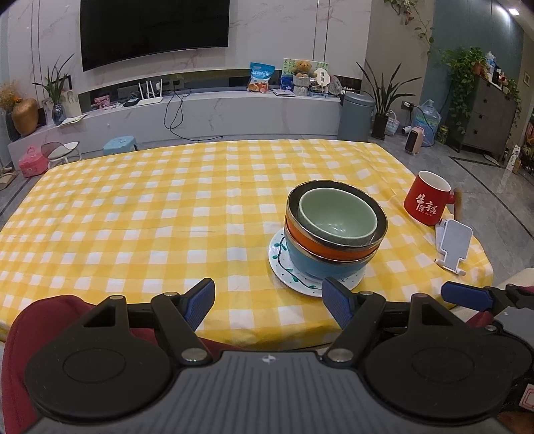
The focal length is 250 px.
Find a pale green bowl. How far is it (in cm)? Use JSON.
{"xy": [334, 214], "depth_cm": 32.6}
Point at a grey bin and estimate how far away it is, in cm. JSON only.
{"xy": [354, 122], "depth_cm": 172.7}
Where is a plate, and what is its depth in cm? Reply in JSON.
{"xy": [297, 280], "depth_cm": 33.9}
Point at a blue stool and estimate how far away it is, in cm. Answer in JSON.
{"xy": [126, 144], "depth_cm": 138.8}
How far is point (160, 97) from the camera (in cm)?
165.8
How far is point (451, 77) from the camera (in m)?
1.837
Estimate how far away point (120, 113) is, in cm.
154.0
